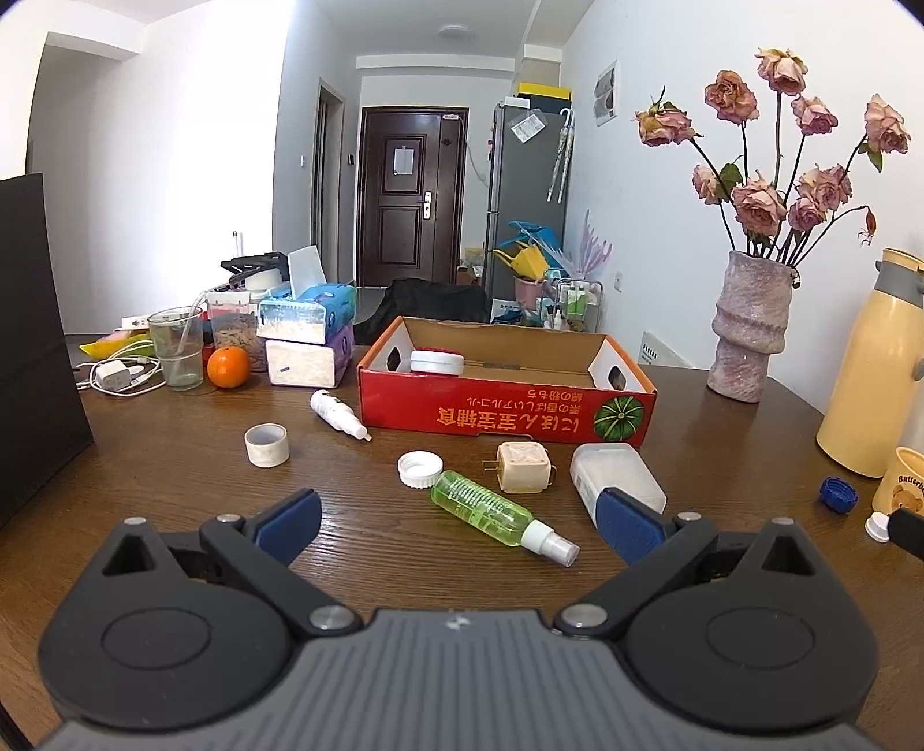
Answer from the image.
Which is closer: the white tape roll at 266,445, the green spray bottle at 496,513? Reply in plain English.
The green spray bottle, it seems.

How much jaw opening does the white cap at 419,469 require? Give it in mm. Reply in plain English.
Close to 43 millimeters.

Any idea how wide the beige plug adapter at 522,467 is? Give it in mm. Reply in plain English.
I'd estimate 50 millimeters.

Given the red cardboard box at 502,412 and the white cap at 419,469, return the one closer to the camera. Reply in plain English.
Closer: the white cap

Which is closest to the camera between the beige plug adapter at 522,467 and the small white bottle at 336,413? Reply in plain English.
The beige plug adapter is closer to the camera.

